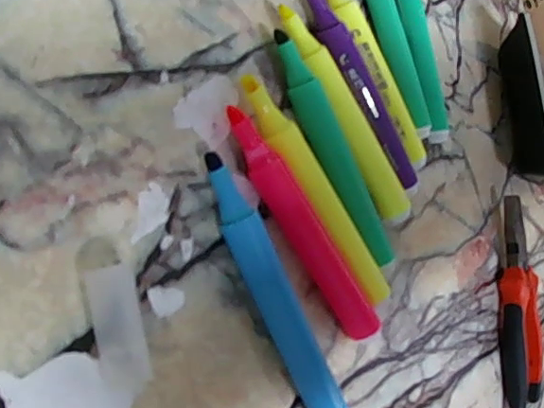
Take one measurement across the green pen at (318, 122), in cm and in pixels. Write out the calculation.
Actual span ≈ 11.7 cm
Edges: (276, 30), (384, 266)
Span in the image = √((384 − 276)² + (266 − 30)²) = 260 px
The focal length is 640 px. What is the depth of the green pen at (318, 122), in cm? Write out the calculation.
Depth = focal length × actual span / span in the image = 640 × 11.7 / 260 = 28.8 cm
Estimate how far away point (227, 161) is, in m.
0.23
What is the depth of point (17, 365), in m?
0.16
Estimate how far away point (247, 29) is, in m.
0.25
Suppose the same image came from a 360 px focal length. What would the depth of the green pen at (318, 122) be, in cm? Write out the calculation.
Depth = focal length × actual span / span in the image = 360 × 11.7 / 260 = 16.2 cm
